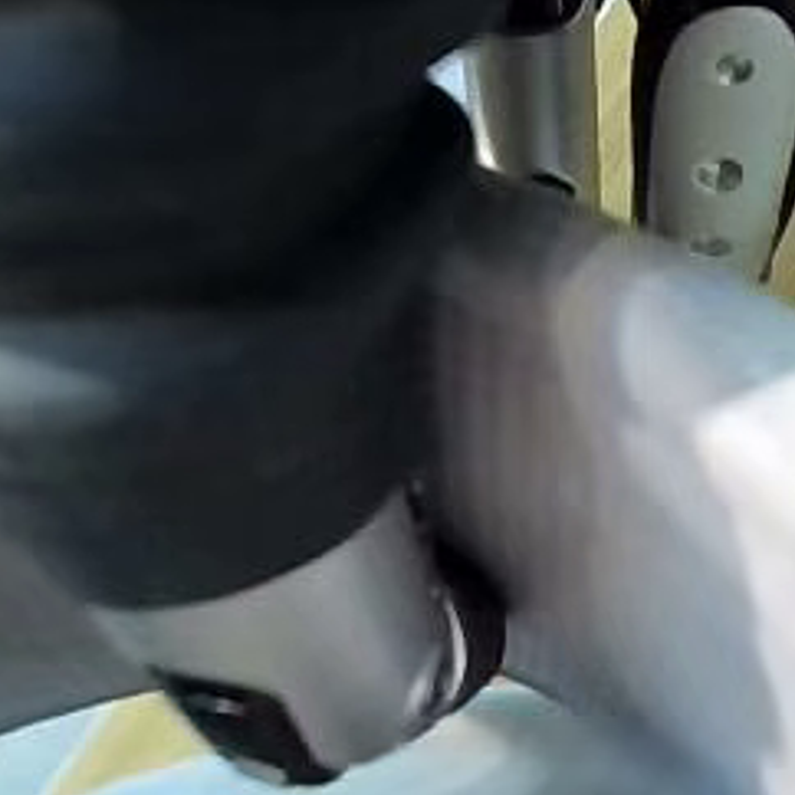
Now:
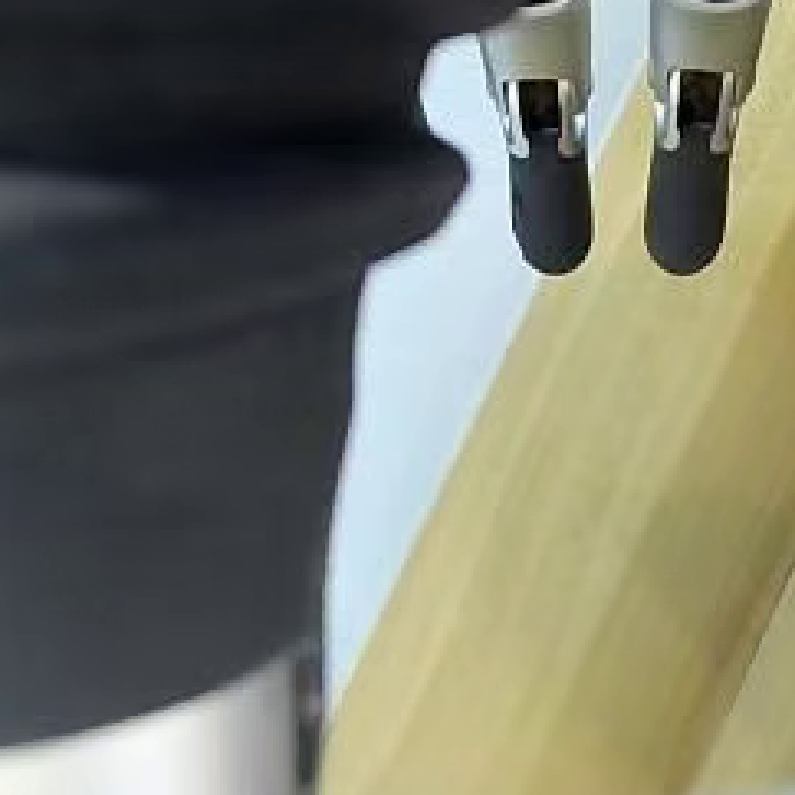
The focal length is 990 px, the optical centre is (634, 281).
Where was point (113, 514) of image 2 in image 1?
on the gripper
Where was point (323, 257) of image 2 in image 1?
on the gripper
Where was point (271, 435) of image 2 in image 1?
on the gripper
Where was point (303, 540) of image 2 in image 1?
on the gripper
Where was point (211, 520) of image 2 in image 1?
on the gripper
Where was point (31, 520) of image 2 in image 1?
on the gripper
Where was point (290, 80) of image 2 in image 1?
on the gripper
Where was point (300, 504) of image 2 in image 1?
on the gripper
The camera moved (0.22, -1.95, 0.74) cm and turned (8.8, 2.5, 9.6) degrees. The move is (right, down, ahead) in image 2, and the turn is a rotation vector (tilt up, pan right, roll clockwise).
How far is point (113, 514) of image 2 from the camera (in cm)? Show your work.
Match in image 1: it moves with the camera, so can't triangulate
Depth by eye ≈ 5.3 cm
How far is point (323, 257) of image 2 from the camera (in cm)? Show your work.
Match in image 1: it moves with the camera, so can't triangulate
Depth by eye ≈ 5.4 cm
